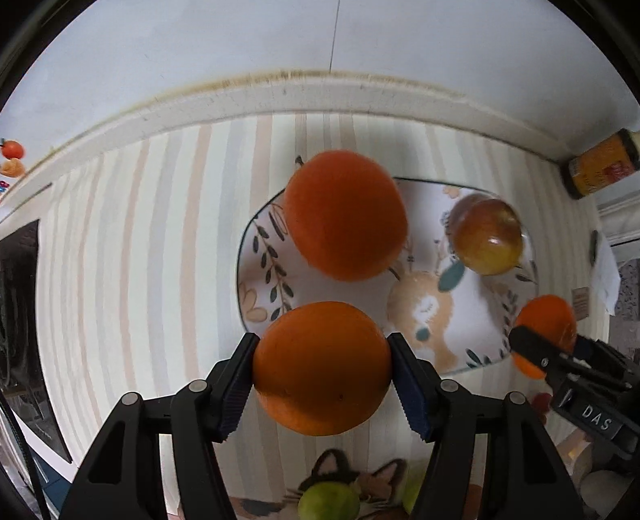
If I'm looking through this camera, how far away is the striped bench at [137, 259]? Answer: Estimated at 19.3 cm.
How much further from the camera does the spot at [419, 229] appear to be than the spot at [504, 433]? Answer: 15.8 cm.
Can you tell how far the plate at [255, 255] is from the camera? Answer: Its depth is about 17.7 cm.
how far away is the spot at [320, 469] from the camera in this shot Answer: Its depth is about 17.1 cm.
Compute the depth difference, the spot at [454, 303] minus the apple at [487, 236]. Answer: 4.2 cm, approximately.
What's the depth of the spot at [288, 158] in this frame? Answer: About 21.4 cm.
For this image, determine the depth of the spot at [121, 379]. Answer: The spot at [121, 379] sits about 17.2 cm away.
